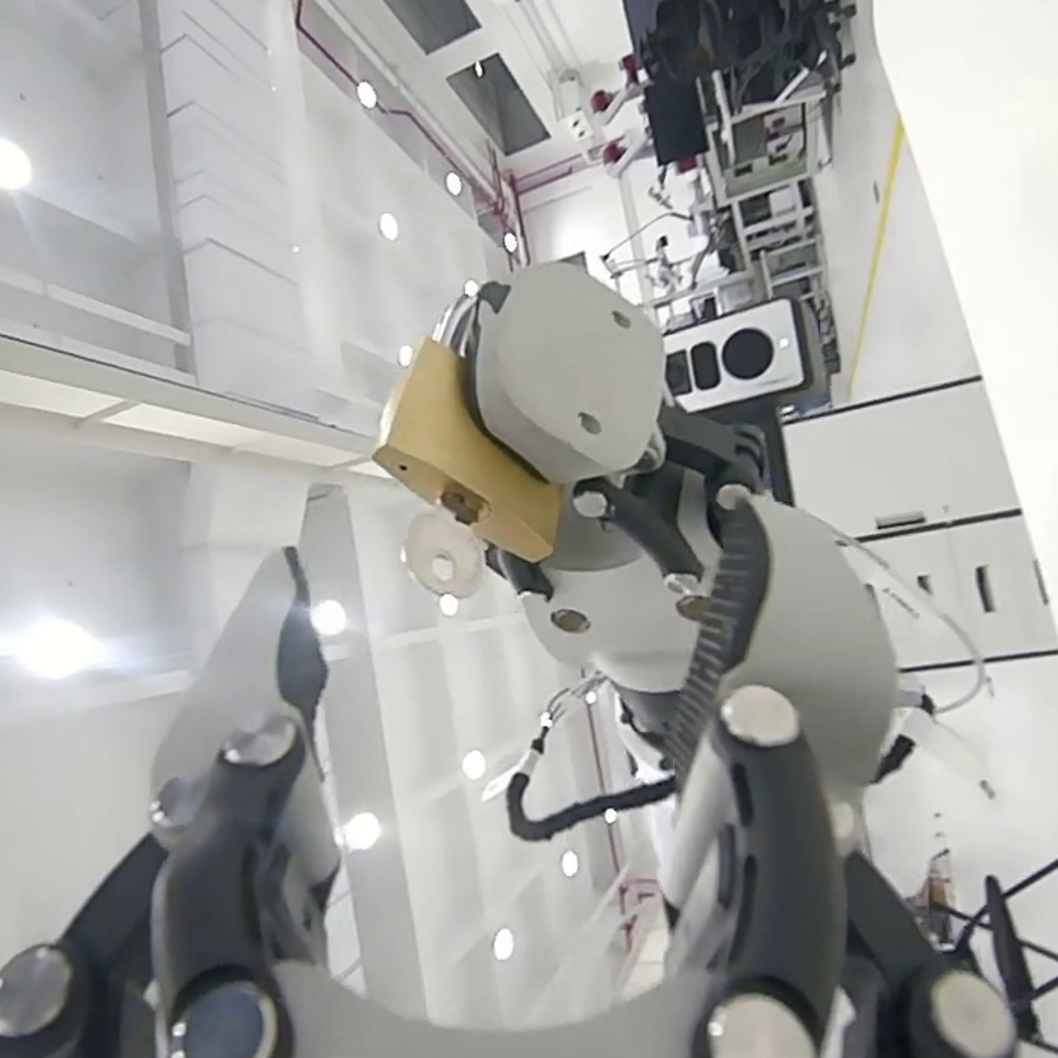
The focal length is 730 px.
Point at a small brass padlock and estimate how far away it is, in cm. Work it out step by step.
Pixel: (460, 453)
Opposite edges: (393, 393), (560, 506)
Apparent size = √((560 - 393)² + (506 - 393)²) = 202 px
Physical size ≈ 6.2 cm
Distance = focal length · physical size / apparent size = 730 · 6.2 / 202 = 22.4 cm
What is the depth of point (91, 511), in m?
3.713
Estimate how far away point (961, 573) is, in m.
1.967
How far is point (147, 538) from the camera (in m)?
3.984
